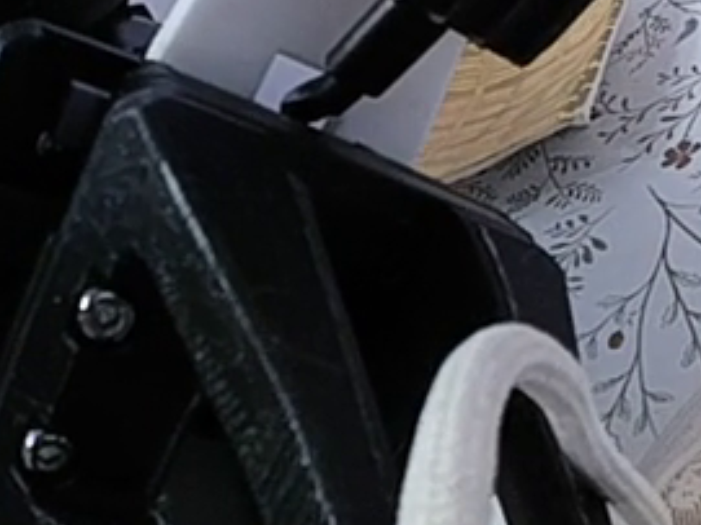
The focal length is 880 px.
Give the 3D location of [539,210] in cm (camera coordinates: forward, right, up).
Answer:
(37.1, 8.1, 2.2)

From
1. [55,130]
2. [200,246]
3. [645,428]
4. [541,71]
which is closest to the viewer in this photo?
[200,246]

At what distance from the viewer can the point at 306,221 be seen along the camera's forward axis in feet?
0.329

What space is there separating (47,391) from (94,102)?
0.040 meters

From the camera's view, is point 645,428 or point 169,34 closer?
point 169,34

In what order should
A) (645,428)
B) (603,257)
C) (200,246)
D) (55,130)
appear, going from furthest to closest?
1. (603,257)
2. (645,428)
3. (55,130)
4. (200,246)

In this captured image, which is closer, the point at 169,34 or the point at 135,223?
the point at 135,223

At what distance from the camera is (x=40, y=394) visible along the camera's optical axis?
10.4 centimetres

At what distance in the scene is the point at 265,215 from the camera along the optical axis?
0.317 ft

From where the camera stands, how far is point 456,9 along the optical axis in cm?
11.3

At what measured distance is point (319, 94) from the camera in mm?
135

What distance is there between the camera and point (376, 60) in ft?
0.423

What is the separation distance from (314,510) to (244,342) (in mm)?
18

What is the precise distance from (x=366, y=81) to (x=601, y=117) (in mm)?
298

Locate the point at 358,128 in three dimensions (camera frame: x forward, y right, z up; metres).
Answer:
(0.143, 0.001, 0.022)

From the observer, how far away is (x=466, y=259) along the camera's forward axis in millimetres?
127

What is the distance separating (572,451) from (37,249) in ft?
0.254

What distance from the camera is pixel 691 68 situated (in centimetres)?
38.8

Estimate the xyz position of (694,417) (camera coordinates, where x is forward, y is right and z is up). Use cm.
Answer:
(16.1, 6.7, -2.9)

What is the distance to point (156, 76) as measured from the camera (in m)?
0.113

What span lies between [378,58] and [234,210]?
0.150ft

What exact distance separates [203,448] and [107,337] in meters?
0.027

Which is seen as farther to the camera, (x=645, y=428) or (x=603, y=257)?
(x=603, y=257)
